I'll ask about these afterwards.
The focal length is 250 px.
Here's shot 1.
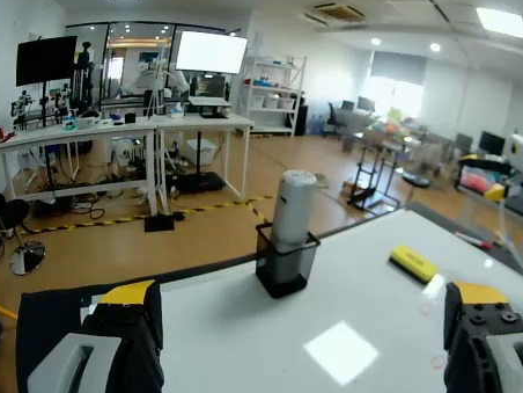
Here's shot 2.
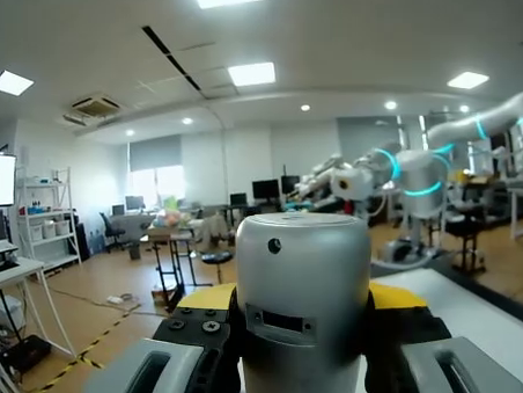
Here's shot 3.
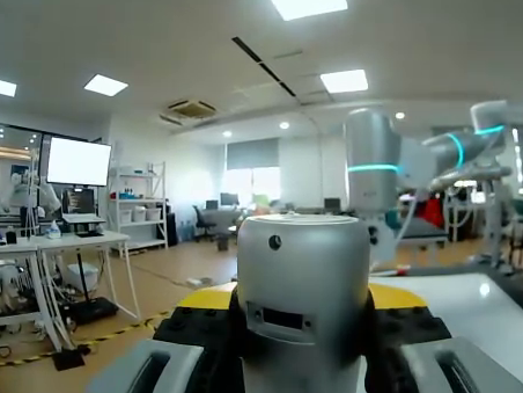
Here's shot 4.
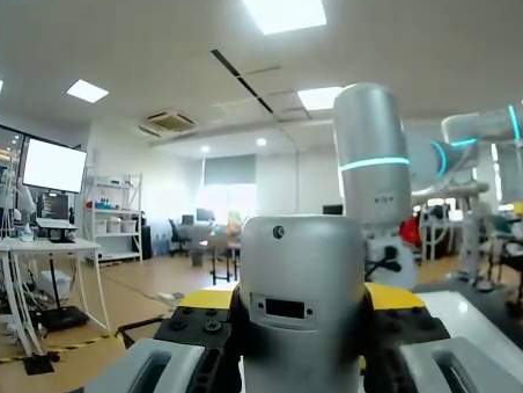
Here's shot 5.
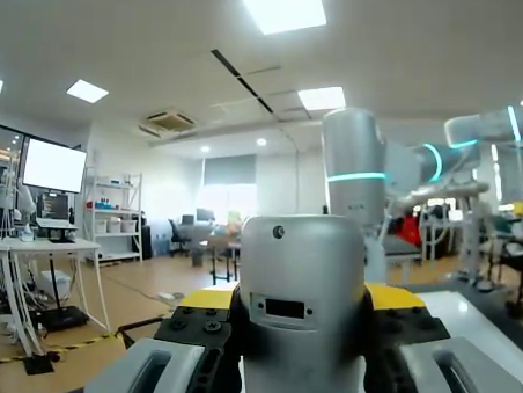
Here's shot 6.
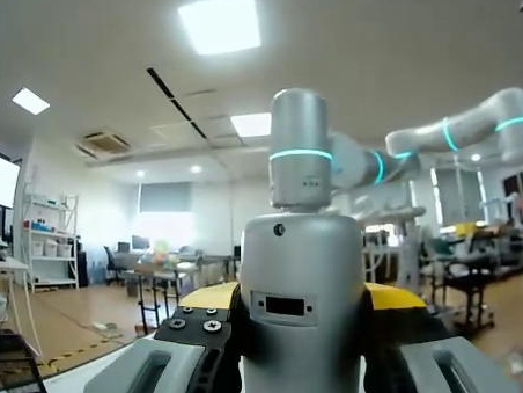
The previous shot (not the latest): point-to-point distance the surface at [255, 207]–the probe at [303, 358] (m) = 5.49
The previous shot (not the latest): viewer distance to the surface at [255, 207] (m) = 5.55
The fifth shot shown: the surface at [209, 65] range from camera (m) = 2.48
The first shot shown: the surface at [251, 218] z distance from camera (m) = 2.08
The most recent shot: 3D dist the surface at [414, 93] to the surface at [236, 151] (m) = 2.90
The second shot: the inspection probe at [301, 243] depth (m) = 0.07
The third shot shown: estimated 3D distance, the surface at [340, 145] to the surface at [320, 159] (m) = 0.55
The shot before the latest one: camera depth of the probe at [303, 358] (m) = 0.07
